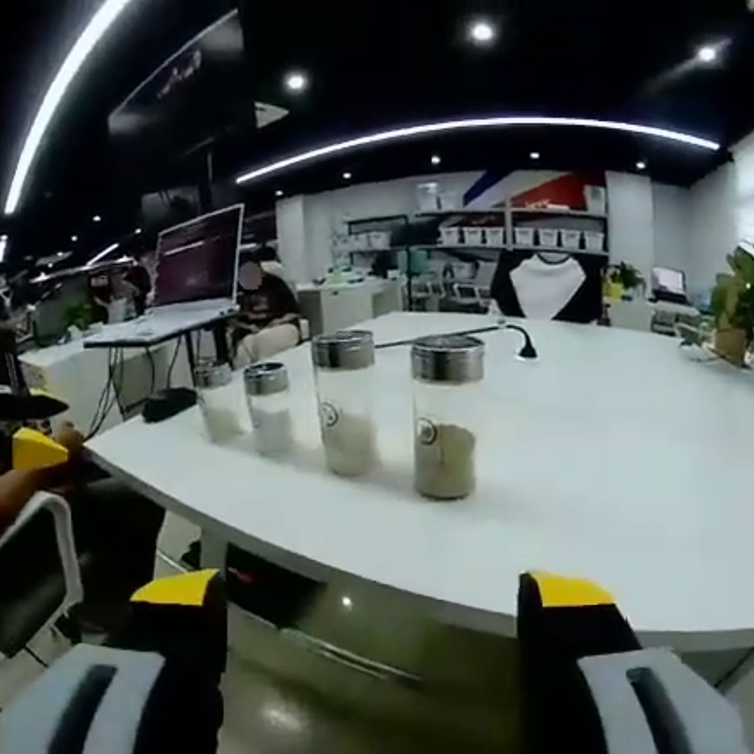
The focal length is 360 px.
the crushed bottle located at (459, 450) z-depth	no crushed bottle in this image
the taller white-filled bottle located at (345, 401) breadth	4.7 centimetres
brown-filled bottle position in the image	(446, 415)
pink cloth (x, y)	no pink cloth in this image
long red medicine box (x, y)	no long red medicine box in this image
